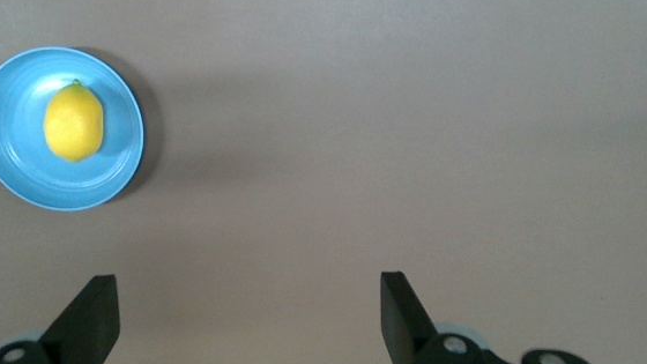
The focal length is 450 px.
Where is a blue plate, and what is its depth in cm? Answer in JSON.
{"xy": [12, 165], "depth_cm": 54.5}
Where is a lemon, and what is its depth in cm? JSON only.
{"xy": [73, 123], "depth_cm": 48.6}
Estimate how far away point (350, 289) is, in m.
0.587
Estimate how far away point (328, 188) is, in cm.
56.3
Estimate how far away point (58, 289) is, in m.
0.593
